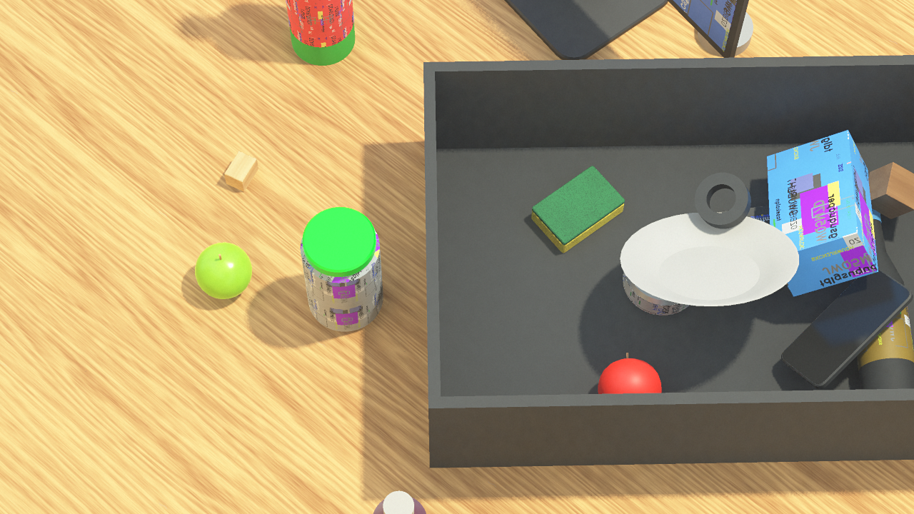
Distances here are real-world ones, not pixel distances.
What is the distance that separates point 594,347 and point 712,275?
163 mm

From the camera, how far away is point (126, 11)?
223.0 cm

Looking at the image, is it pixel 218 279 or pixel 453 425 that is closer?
pixel 453 425

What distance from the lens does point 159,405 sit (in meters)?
2.00

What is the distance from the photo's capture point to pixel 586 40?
2203 millimetres

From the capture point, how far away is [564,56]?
2194 millimetres

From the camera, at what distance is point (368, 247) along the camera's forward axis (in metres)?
1.92

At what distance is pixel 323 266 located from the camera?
1.91 metres

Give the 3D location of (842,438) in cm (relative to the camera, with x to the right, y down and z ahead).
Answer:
(39.8, 18.8, 192.0)

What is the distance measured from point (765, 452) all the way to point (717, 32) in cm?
45.5

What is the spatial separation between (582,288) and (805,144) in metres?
0.29

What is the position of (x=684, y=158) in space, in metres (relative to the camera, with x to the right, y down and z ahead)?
(0.262, -0.114, 2.141)

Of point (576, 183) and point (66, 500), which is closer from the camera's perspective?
point (66, 500)

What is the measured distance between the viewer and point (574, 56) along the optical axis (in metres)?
2.19

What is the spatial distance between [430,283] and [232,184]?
1.138 feet

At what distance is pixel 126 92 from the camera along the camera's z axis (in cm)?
217.9

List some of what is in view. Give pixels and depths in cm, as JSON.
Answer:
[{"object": "jar", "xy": [342, 269], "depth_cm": 191.2}, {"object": "phone", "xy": [846, 328], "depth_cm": 197.7}]
